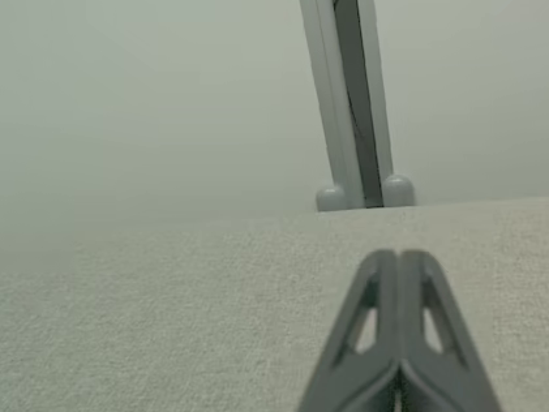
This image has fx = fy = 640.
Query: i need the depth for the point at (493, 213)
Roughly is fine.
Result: It's roughly 425 mm from the lens.
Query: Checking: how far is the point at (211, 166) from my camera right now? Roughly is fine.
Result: Around 839 mm.
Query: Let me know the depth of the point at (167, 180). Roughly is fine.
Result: That's 861 mm.
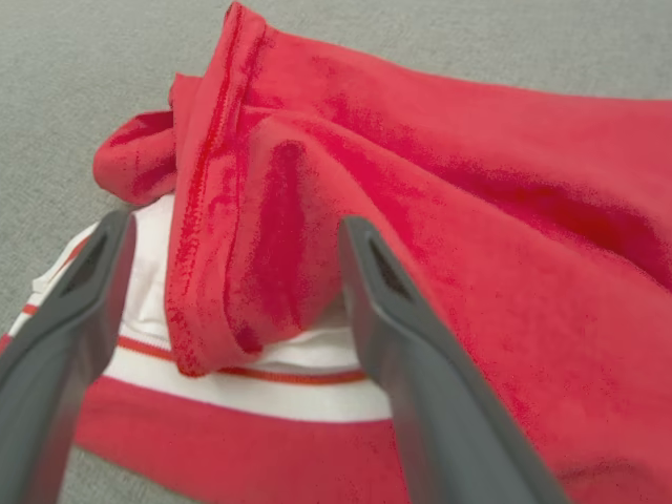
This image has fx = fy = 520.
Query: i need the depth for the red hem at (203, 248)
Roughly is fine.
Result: It's roughly 146 mm from the lens.
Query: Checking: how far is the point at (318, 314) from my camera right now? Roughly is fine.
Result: Around 151 mm.
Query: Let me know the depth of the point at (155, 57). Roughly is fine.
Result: That's 290 mm.
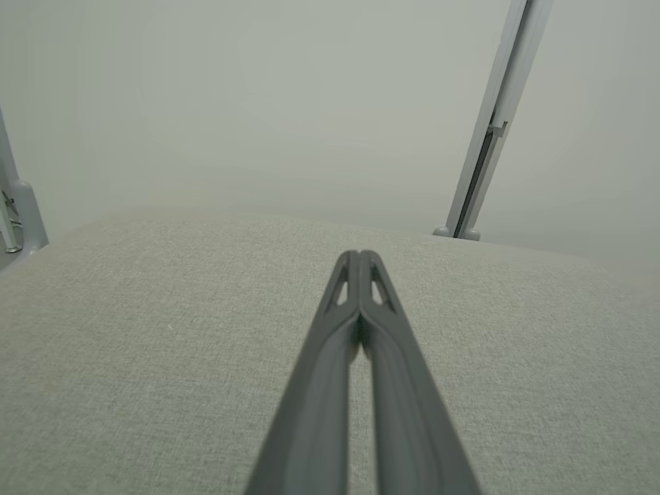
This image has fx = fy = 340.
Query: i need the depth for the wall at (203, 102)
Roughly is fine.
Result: It's roughly 719 mm from the lens.
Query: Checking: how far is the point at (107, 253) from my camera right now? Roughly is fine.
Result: Around 371 mm.
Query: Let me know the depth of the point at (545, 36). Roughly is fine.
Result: That's 599 mm.
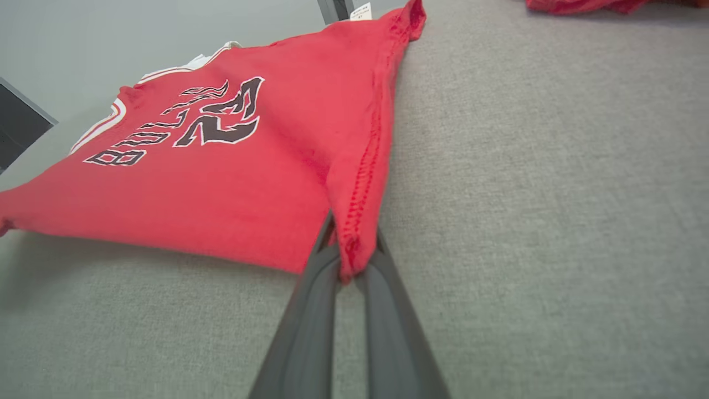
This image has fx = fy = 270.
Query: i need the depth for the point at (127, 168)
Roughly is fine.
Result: It's roughly 221 mm from the lens.
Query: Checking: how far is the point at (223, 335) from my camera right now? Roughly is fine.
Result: Around 141 mm.
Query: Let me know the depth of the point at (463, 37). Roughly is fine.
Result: That's 235 mm.
